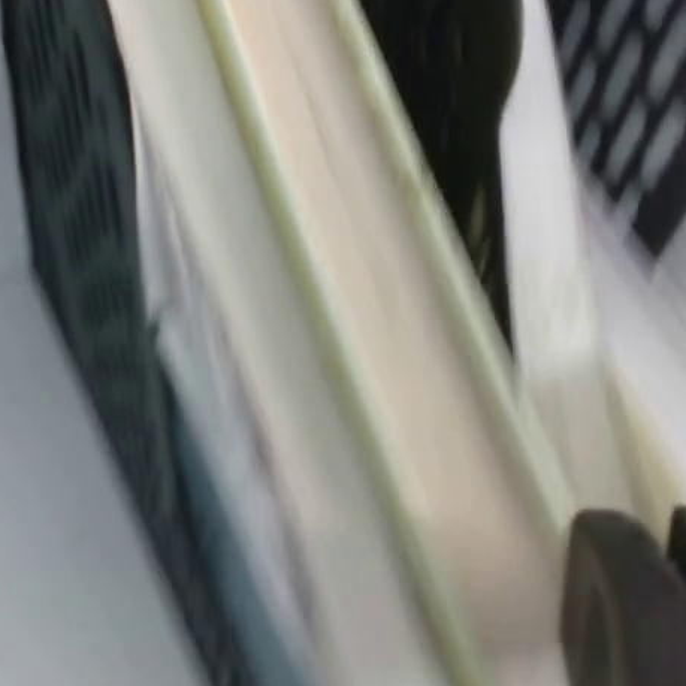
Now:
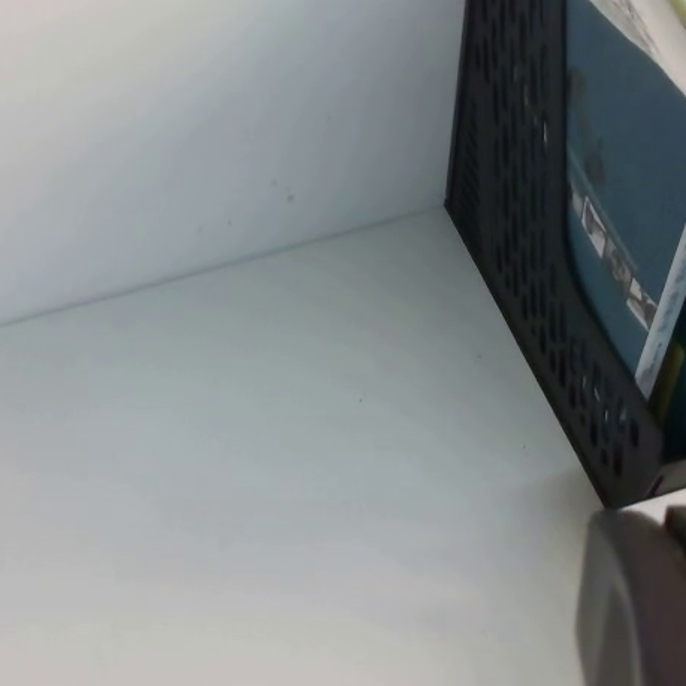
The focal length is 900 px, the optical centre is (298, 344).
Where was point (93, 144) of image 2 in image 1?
out of view
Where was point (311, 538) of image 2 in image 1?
out of view
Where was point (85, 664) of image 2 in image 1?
out of view
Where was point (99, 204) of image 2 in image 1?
out of view
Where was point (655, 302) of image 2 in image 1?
out of view
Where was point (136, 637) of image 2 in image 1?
out of view
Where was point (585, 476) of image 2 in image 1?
out of view
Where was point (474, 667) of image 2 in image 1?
out of view
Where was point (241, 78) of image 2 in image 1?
out of view
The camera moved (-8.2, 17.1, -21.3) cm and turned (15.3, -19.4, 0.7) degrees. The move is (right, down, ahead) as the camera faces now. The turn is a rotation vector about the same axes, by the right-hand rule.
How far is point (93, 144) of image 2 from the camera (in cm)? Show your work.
Match in image 1: out of view, so can't triangulate
Depth by eye ≈ 53.5 cm
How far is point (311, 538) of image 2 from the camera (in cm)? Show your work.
Match in image 1: out of view, so can't triangulate
Depth by eye ≈ 52.8 cm
